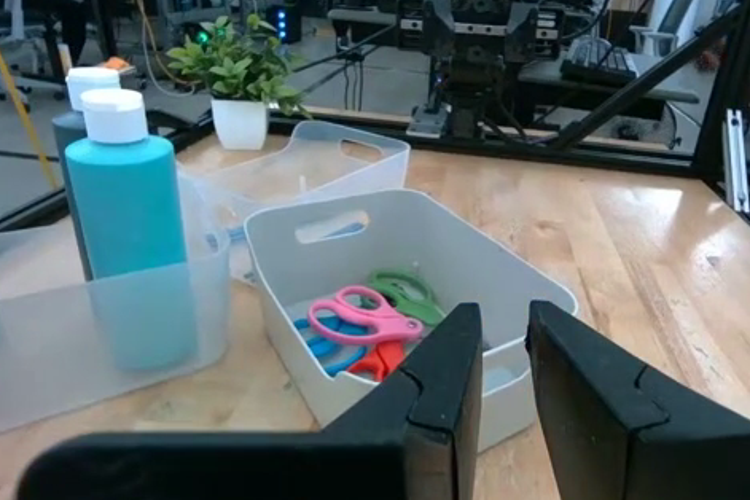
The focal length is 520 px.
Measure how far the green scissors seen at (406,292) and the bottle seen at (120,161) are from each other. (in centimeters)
The real-world distance between the green scissors seen at (406,292) and the bottle seen at (120,161) is approximately 21.7 centimeters.

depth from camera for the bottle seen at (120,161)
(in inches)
The bottle seen at (120,161) lies at roughly 10.1 inches from the camera.

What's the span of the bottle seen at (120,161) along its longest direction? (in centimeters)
End to end, the bottle seen at (120,161) spans about 15.9 centimeters.

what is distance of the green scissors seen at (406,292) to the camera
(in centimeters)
The z-distance from the camera to the green scissors seen at (406,292) is 40.8 centimeters.

